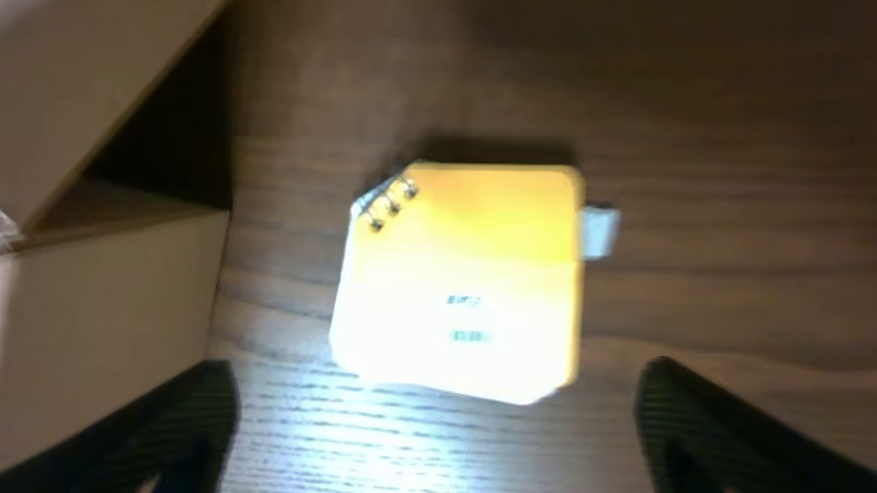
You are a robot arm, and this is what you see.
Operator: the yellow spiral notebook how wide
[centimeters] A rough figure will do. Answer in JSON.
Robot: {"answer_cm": 8}
